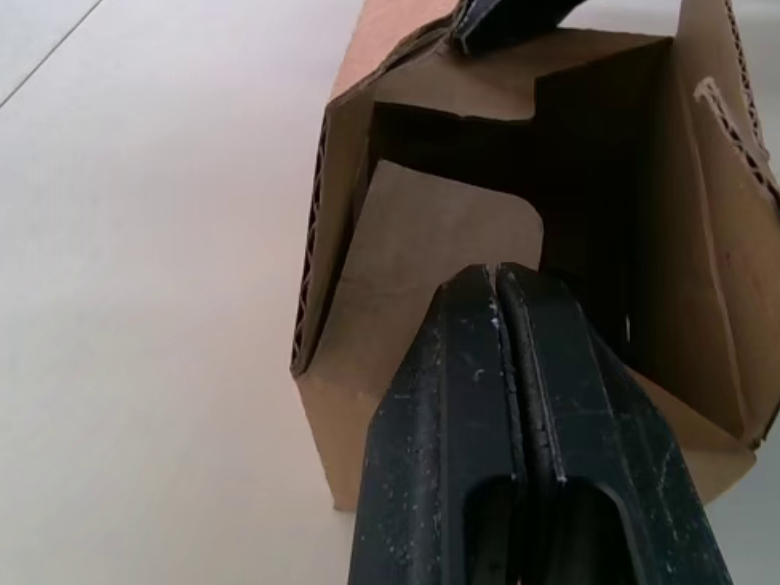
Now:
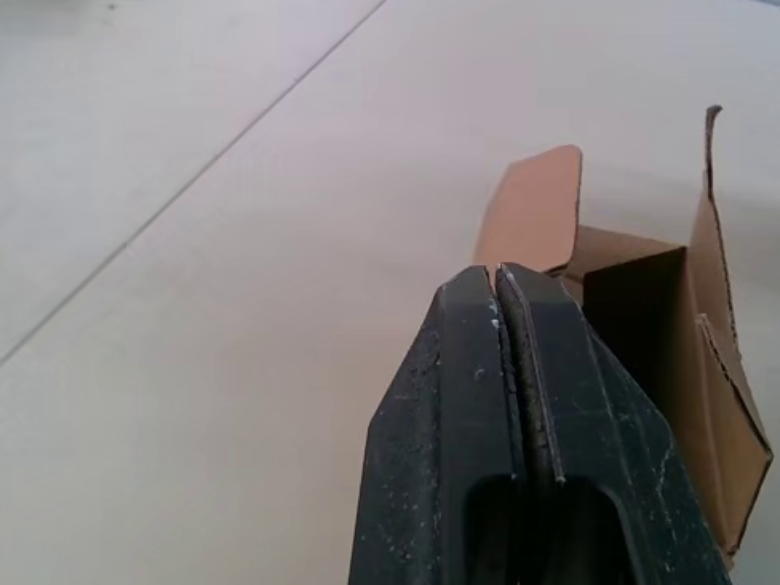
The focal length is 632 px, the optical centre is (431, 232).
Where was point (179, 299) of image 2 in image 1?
[53, 208]
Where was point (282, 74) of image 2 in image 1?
out of view
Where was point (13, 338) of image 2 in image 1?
out of view
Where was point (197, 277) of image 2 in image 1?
[72, 179]
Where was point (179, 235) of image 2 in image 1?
[47, 135]
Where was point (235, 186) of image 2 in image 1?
[111, 68]
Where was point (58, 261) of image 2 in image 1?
out of view
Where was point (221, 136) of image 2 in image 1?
[89, 14]
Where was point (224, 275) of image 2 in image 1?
[105, 172]
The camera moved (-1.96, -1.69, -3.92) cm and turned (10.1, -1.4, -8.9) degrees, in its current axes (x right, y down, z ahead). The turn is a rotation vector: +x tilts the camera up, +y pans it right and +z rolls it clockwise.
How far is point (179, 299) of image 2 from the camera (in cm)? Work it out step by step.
Match in image 1: (53, 208)
Lens distortion: small
Corrected for the turn = (53, 208) rotated by (-10.1, 1.4, 8.9) degrees = (73, 262)
Disparity in x = 73 - 179 = -106 px
Pixels from centre = 73 - 431 = -358 px
Depth = (focal length × move right - pixels from centre × move ahead) / disparity = (632 × (-1.96) - (-358) × (-3.92)) / (-106) = (-1238.72 - 1403.36) / (-106) = -2642.08 / (-106) = 24.9 cm
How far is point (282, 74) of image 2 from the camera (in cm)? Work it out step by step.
Match in image 1: out of view, so can't triangulate
Depth ≈ 38.4 cm
